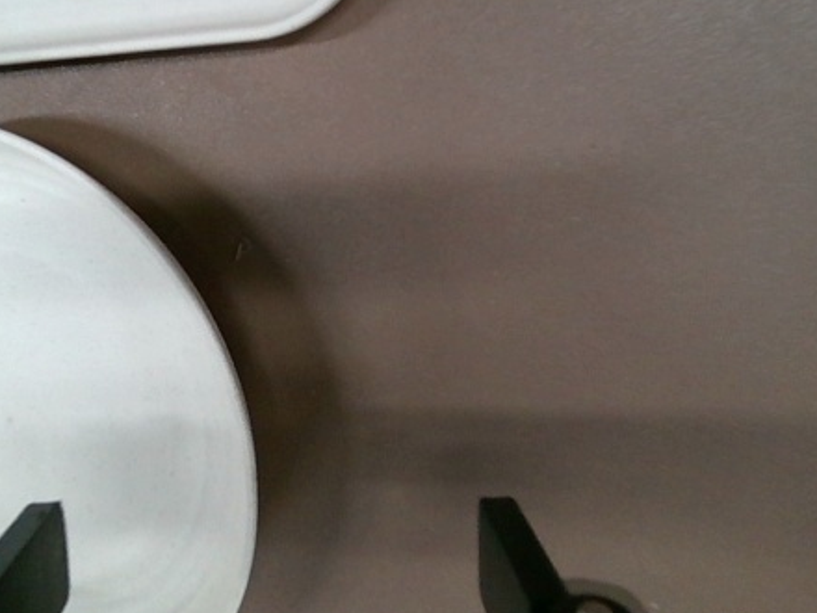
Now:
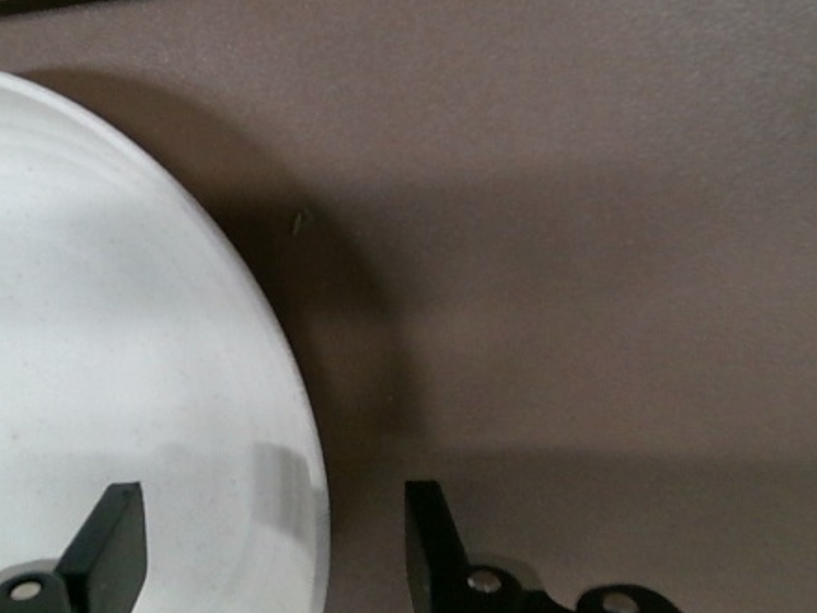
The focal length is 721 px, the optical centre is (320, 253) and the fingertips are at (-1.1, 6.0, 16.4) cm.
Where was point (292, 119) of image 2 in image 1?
[236, 165]
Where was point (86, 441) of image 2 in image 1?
[68, 420]
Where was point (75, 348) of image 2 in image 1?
[57, 345]
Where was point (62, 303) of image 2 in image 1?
[48, 308]
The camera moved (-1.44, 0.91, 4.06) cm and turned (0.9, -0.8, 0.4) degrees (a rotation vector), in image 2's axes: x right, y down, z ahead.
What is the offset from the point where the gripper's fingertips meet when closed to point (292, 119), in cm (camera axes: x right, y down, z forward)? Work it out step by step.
Same point in image 1: (236, 165)
Lens distortion: small
Corrected for the turn = (236, 165) rotated by (-0.9, 0.8, -0.4) degrees = (246, 177)
Parallax in y = 177 - 119 = 58 px
Pixels from centre = 177 - 253 = -76 px
Depth = (focal length · move down - pixels from centre · move ahead) / parallax = (721 · 0.91 - (-76) · 4.06) / 58 = (656.11 - (-308.56)) / 58 = 964.67 / 58 = 16.6 cm
Right of the camera = (x - centre x) · depth / focal length = (292 - 320) · 16.6 / 721 = -0.6 cm
Down from the camera = (y - centre y) · depth / focal length = (119 - 253) · 16.6 / 721 = -3.1 cm
From the fingertips = (right, down, depth) - fingertips = (-0.6, -3.1, 16.6) - (-1.1, 6.0, 16.4) = (0.5, -9.1, 0.2) cm
Would closing now pinch that exact spot? no
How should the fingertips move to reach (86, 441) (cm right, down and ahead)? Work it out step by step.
Same point in image 1: (68, 420)
Lens distortion: small
Corrected for the turn = (68, 420) rotated by (-0.9, 0.8, -0.4) degrees = (80, 433)
Parallax in y = 433 - 441 = -8 px, too small to triangulate
Depth by eye ≈ 19.3 cm
Right of the camera = (x - centre x) · depth / focal length = (86 - 320) · 19.3 / 721 = -6.3 cm
Down from the camera = (y - centre y) · depth / focal length = (441 - 253) · 19.3 / 721 = 5.0 cm
From the fingertips = (right, down, depth) - fingertips = (-6.3, 5.0, 19.3) - (-1.1, 6.0, 16.4) = (-5.2, -1.0, 2.9) cm
Would closing now pinch that exact spot? no
